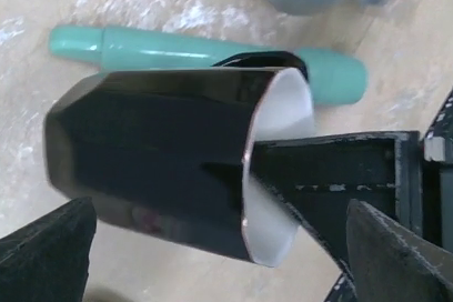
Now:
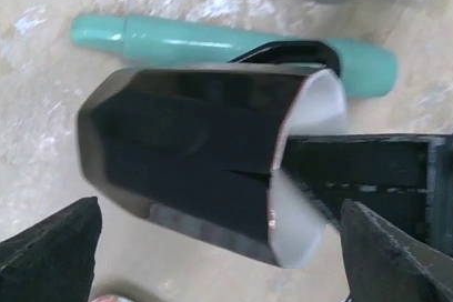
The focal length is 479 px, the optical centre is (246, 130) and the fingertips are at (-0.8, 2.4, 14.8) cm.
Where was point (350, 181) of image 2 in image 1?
[319, 182]
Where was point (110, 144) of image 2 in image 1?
[79, 148]
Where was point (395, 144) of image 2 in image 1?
[363, 144]
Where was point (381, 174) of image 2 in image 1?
[349, 174]
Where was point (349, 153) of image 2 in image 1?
[317, 156]
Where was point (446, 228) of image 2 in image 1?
[414, 220]
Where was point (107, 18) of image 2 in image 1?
[84, 29]
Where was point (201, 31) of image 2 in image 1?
[177, 42]
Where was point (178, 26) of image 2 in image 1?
[155, 37]
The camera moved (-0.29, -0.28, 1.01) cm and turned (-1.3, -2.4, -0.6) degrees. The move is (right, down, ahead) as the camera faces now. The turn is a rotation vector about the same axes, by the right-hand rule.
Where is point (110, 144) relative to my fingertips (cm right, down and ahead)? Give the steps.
Match in image 1: (79, 148)
Lens distortion: small
Without the rotation = (79, 148) rotated by (1.3, 2.4, 0.6) degrees = (101, 135)
Parallax in x = 101 - 110 = -9 px, too small to triangulate
Depth by eye: about 20.7 cm
Right of the camera = (x - centre x) * depth / focal length = (110 - 246) * 20.7 / 479 = -5.9 cm
Down from the camera = (y - centre y) * depth / focal length = (144 - 130) * 20.7 / 479 = 0.6 cm
Offset = (right, down, depth) - fingertips = (-5.9, 0.6, 20.7) - (-0.8, 2.4, 14.8) = (-5.1, -1.8, 5.9) cm
Would the fingertips close on that exact spot? no
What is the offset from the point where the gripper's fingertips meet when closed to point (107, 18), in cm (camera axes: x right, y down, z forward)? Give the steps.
Match in image 1: (84, 29)
Lens distortion: small
Without the rotation = (84, 29) rotated by (1.3, 2.4, 0.6) degrees = (106, 17)
Parallax in x = 106 - 107 = -1 px, too small to triangulate
Depth by eye: about 31.6 cm
Right of the camera = (x - centre x) * depth / focal length = (107 - 246) * 31.6 / 479 = -9.2 cm
Down from the camera = (y - centre y) * depth / focal length = (18 - 130) * 31.6 / 479 = -7.4 cm
Offset = (right, down, depth) - fingertips = (-9.2, -7.4, 31.6) - (-0.8, 2.4, 14.8) = (-8.4, -9.8, 16.8) cm
Would the fingertips close on that exact spot? no
